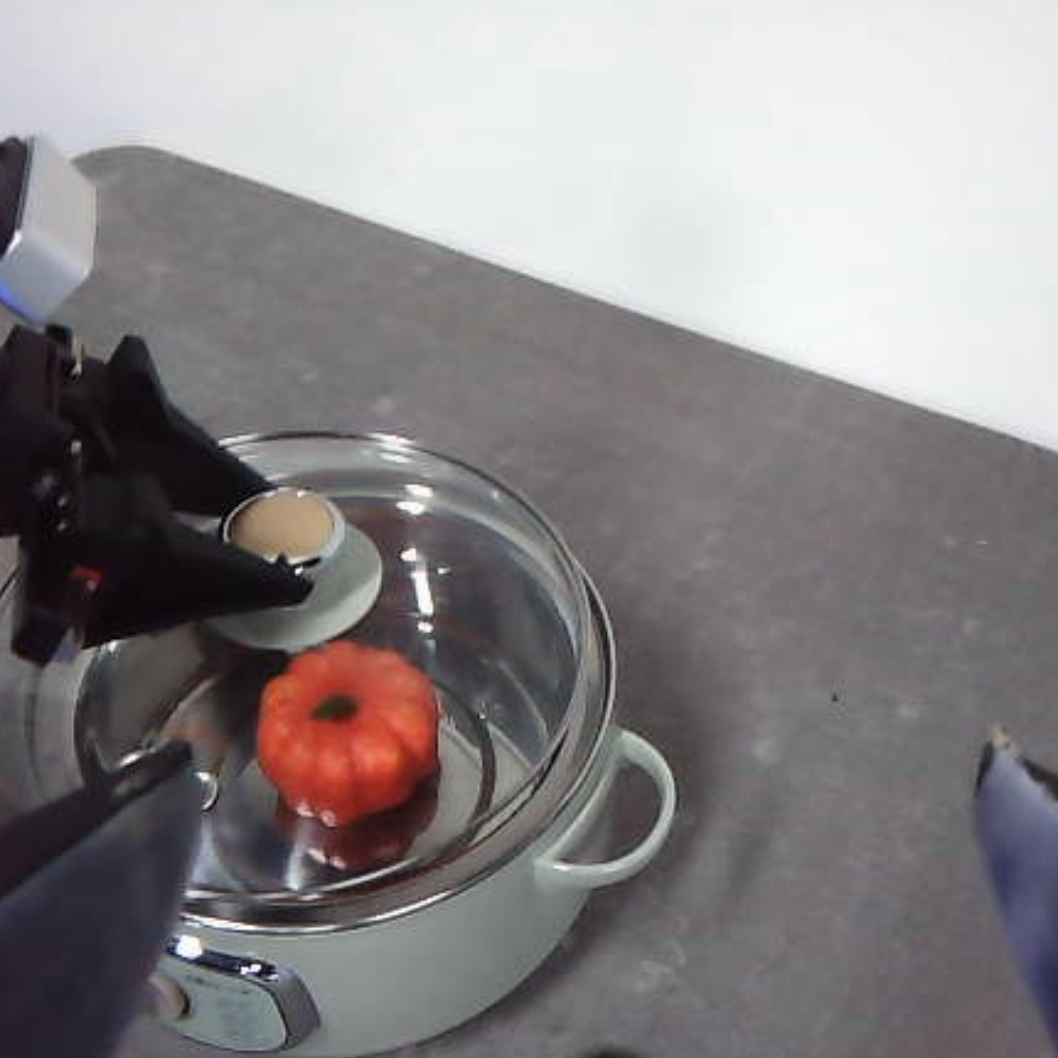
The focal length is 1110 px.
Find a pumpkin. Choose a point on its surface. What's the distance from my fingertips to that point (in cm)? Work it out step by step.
Where the fingertips would meet: pixel (591, 771), depth ≈ 13.4 cm
Pumpkin: pixel (348, 727), depth ≈ 47.1 cm
Ahead = object depth - fingertip depth = 47.1 - 13.4 = 33.7 cm
Right of the fingertips ≈ -10.4 cm
Down from the fingertips ≈ 4.6 cm
Total distance = √(ahead² + right² + down²) = √(33.7² + (-10.4)² + 4.6²) = 35.6 cm
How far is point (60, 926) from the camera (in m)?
0.10
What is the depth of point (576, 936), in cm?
52.9
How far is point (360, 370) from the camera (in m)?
0.81
